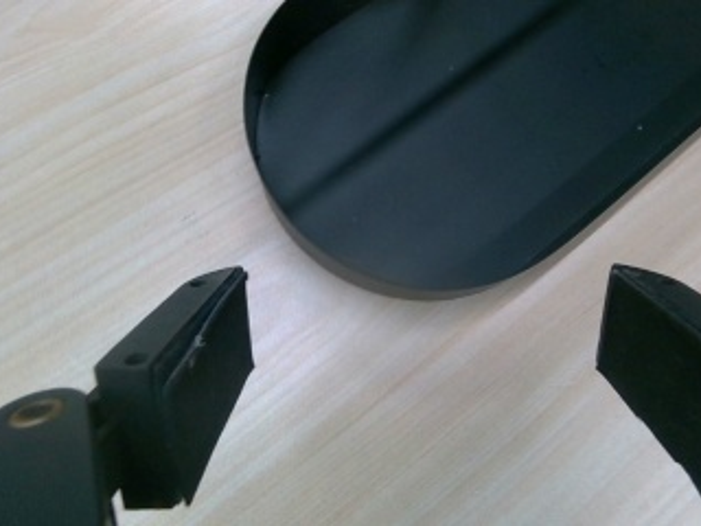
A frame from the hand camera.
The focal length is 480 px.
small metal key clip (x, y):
small metal key clip not visible
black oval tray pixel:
(331,235)
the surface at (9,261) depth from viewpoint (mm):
199
